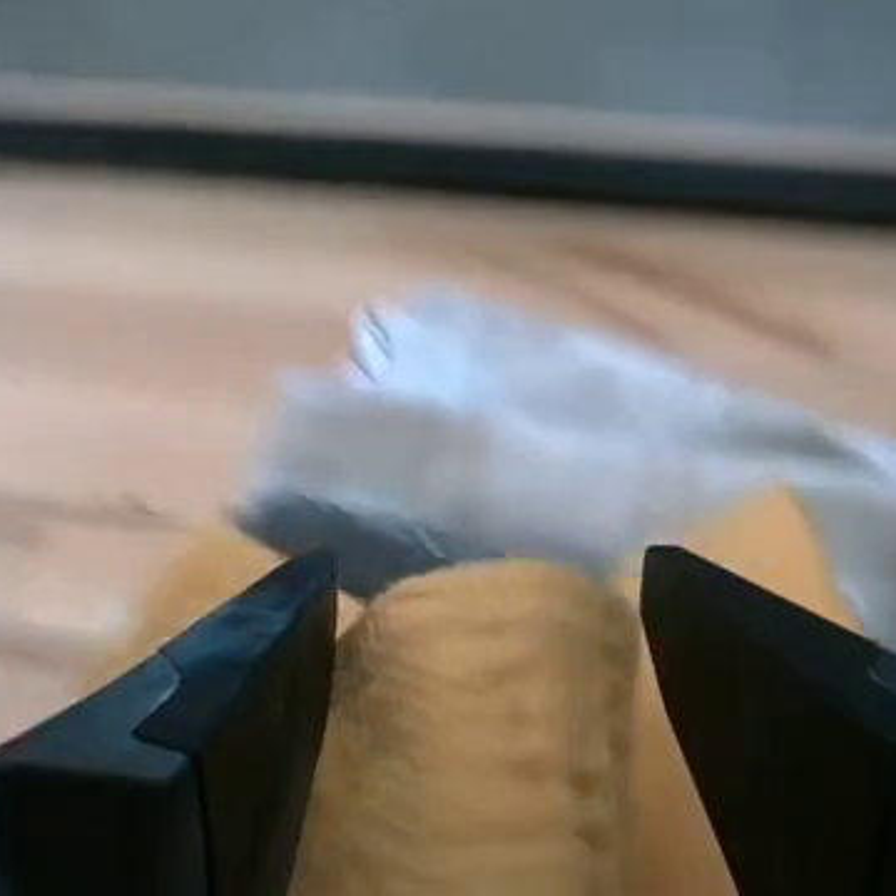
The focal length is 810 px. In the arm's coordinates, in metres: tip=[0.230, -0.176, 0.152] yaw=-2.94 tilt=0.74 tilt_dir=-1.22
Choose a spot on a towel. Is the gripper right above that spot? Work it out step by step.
Towel: pixel (486, 710)
Spot straight below the gripper: (511, 624)
Gap right in the picture ≈ -0.005 m
Gap up in the picture ≈ -0.013 m
Picture right, in the arm's axes = (cos(yaw), sin(yaw)) = (cos(-2.94), sin(-2.94)) = (-0.980, -0.200)
Picture up, in the arm's axes = (-sin(yaw), cos(yaw)) = (0.200, -0.980)
Move = gap right * picture right + gap up * picture up = -0.005 * (-0.980, -0.200) + (-0.013) * (0.200, -0.980) = (0.002, 0.014) m
New position = tip + move = (0.230, -0.176) + (0.002, 0.014) = (0.232, -0.162) m
Length of the move = sqrt(0.002^2 + 0.014^2) = 0.014 m
Lined up (within 0.02 m)? 0.014 < 0.02, so yes
